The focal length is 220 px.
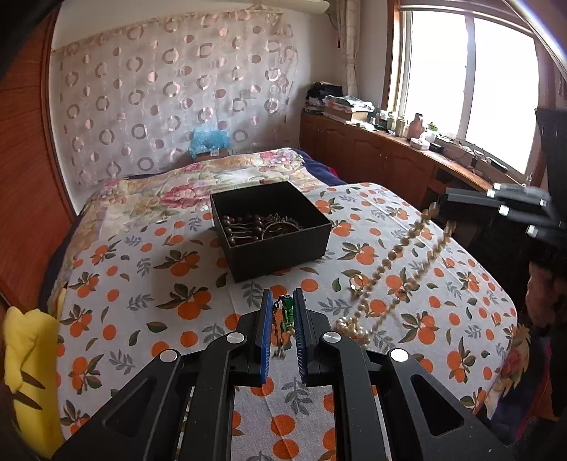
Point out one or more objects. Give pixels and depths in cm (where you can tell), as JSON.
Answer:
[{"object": "pearl necklace", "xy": [390, 259]}, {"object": "floral bedspread", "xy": [198, 188], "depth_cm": 105.8}, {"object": "black box", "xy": [273, 245], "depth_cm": 24.0}, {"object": "wooden cabinet", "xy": [390, 160], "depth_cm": 132.6}, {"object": "yellow cloth", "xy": [28, 372]}, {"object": "orange-print cloth", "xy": [149, 284], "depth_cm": 23.9}]

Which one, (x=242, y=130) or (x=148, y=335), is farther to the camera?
(x=242, y=130)

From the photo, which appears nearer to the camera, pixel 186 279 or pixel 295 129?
pixel 186 279

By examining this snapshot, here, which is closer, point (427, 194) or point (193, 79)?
point (427, 194)

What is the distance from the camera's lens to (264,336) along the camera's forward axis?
8.2 cm

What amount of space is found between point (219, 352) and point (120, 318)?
217 mm

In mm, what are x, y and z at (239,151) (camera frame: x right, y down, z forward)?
(-431, -885, 1996)

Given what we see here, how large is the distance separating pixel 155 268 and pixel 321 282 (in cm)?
22.3

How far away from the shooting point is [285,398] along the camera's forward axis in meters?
0.156

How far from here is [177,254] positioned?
0.932ft

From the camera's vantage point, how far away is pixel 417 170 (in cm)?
115.2

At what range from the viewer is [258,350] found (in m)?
0.075

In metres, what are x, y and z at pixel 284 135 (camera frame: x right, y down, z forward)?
(0.017, -1.105, 2.095)

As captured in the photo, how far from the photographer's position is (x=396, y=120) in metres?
1.408

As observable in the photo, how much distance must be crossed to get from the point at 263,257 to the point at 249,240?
0.057 meters

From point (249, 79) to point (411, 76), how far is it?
1511 mm

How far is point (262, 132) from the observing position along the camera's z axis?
1964mm

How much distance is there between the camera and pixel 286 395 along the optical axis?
15.9 centimetres
